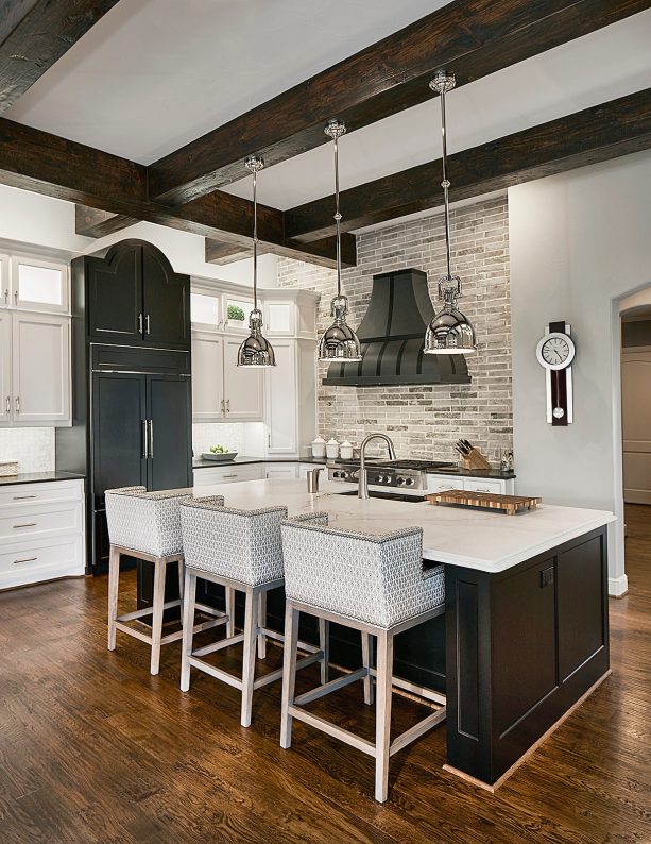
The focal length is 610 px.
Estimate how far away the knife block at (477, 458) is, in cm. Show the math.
Edges: (463, 466), (490, 466)
Real span ≈ 22.7 cm
Span in the image = 490 - 463 = 27 px
Distance = focal length · real span / span in the image = 610 · 22.7 / 27 = 512.9 cm
